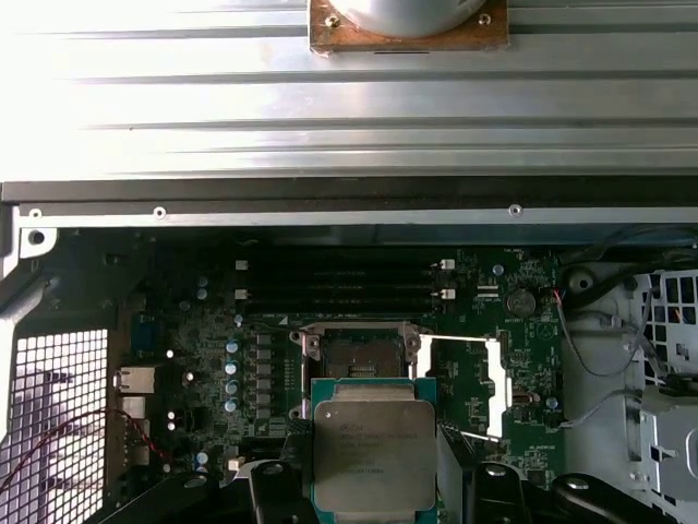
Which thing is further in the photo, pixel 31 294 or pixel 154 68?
pixel 154 68

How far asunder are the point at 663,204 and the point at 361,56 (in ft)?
0.840

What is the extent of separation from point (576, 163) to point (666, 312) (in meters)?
0.126

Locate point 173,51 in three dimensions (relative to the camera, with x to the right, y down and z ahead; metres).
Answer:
(-0.142, -0.175, 0.346)

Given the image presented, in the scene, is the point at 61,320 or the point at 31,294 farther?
the point at 61,320

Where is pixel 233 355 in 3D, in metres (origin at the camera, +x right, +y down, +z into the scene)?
(-0.083, 0.063, 0.309)

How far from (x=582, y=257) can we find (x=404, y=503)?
9.12 inches

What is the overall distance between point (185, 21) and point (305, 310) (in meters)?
0.256

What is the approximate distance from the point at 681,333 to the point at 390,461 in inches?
9.41

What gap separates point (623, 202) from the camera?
0.162 meters

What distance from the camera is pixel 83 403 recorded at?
0.834 ft

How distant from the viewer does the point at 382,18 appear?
319 mm

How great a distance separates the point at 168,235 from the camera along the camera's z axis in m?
0.273

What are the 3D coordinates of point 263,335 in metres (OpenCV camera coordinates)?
(-0.061, 0.048, 0.305)

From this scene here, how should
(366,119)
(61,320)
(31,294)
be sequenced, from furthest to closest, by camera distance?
1. (366,119)
2. (61,320)
3. (31,294)

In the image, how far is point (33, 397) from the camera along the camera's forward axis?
214 mm

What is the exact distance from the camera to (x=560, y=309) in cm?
29.3

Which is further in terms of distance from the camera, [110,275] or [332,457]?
[110,275]

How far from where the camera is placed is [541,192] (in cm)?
16.5

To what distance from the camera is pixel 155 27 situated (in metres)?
0.349

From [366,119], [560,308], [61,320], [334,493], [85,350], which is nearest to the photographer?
[334,493]

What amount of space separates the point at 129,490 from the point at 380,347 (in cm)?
19.5

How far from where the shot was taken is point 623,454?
0.314 meters
